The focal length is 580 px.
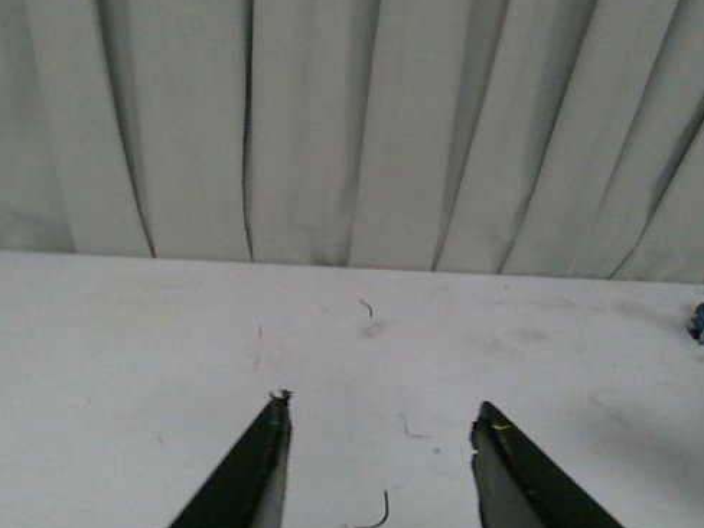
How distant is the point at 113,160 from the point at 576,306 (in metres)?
0.551

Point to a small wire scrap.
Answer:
(387, 509)

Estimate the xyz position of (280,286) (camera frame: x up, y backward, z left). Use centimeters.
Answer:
(-2.7, -67.6, 8.5)

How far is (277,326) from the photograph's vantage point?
2.002 ft

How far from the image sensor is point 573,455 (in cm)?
49.3

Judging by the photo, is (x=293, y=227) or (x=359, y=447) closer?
(x=359, y=447)

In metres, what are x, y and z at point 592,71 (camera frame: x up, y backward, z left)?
(0.185, -0.566, -0.230)

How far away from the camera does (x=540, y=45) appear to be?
57.0cm

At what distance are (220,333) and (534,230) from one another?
0.380 meters

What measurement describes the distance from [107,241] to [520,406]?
499 mm

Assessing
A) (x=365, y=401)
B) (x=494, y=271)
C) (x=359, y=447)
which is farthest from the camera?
(x=494, y=271)

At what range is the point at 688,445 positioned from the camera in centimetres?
51.5

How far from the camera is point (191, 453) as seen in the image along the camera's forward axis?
0.457m

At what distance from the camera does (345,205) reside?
0.663 m

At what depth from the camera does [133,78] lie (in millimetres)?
569

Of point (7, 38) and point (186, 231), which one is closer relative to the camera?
point (7, 38)

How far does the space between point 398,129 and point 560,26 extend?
0.179m

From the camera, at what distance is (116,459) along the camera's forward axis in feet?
1.465
